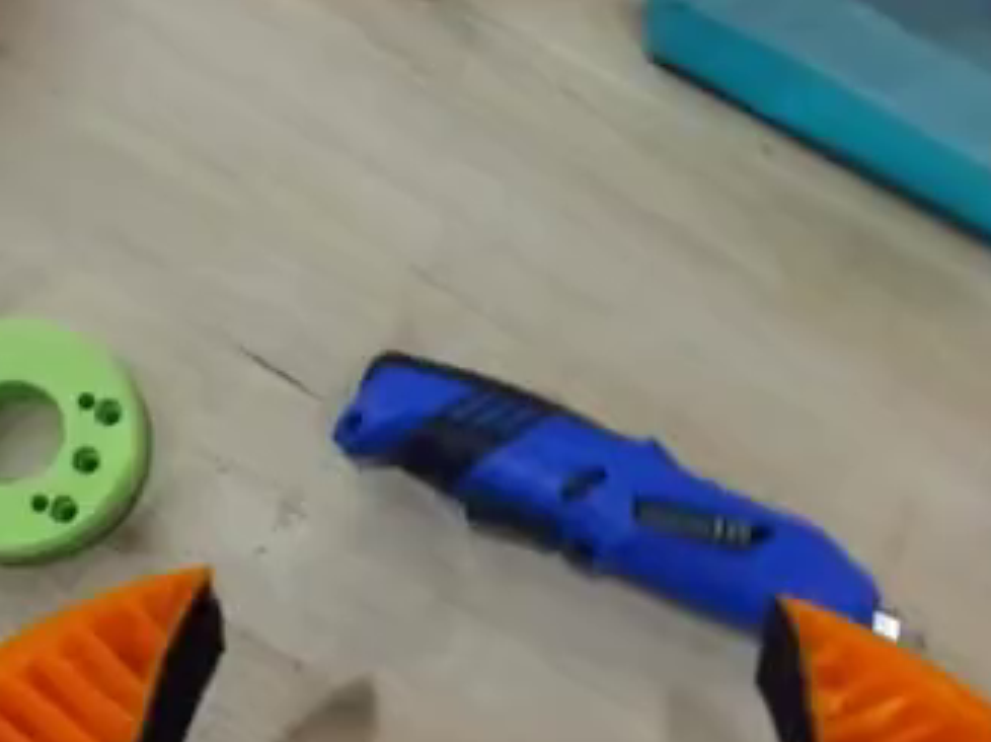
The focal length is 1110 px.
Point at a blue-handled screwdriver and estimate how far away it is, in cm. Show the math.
Position in the image: (603, 500)
Endpoints: (353, 396), (888, 616)
Span in the image = sqrt((888 - 353)^2 + (616 - 396)^2) = 578 px
True span ≈ 20.6 cm
Distance = focal length * true span / span in the image = 1110 * 20.6 / 578 = 39.6 cm
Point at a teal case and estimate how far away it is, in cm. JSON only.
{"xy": [956, 101], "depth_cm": 43.7}
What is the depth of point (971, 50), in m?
0.423
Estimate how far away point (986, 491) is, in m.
0.446
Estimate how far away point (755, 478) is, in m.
0.439
